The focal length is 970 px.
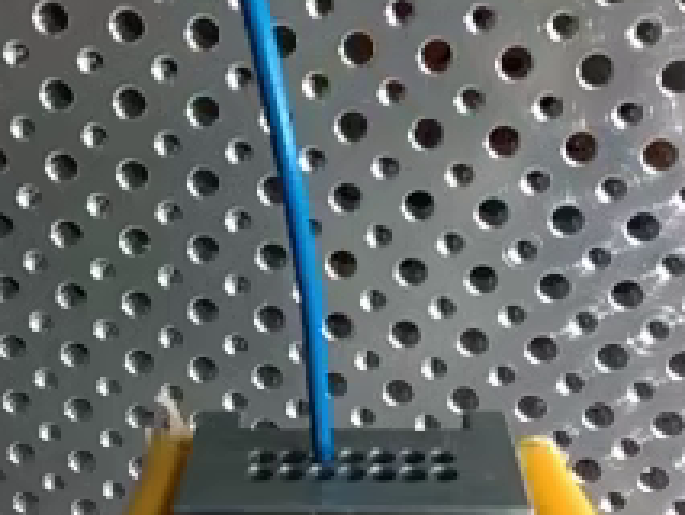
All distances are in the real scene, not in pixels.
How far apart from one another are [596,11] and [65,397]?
19.3 centimetres

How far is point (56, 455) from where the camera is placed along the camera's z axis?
31.4cm

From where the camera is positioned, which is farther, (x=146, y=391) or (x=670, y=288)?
(x=146, y=391)

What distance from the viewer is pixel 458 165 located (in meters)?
0.266

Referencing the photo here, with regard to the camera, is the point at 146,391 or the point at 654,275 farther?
the point at 146,391

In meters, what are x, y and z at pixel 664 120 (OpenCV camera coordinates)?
(0.082, -0.035, 0.251)

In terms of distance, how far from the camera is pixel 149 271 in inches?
11.18

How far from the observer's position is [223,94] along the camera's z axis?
0.261 metres

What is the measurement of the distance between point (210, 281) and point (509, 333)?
0.290 ft

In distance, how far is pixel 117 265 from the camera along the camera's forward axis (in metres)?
0.285

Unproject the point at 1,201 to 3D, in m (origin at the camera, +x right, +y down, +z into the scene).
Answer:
(-0.098, -0.016, 0.280)

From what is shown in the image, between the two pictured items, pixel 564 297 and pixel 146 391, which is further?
pixel 146 391

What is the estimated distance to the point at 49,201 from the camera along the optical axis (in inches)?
10.96

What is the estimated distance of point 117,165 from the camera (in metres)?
0.272

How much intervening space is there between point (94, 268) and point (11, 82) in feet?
0.188

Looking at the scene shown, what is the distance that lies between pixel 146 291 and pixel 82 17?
78mm

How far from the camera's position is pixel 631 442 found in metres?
0.293
